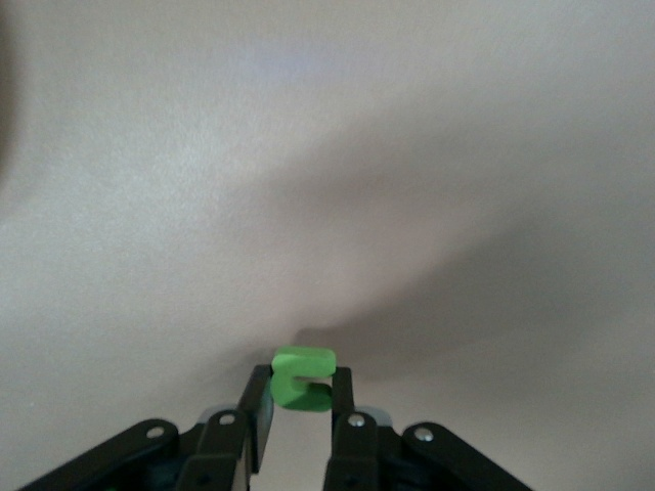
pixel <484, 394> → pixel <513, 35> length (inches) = 6.1
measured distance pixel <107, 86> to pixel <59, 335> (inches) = 4.3
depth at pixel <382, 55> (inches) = 6.1
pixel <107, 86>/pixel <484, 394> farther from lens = pixel <484, 394>
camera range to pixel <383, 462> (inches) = 4.2
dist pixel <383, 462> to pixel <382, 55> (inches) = 5.6
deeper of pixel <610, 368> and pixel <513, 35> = pixel <610, 368>
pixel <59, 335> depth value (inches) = 6.9
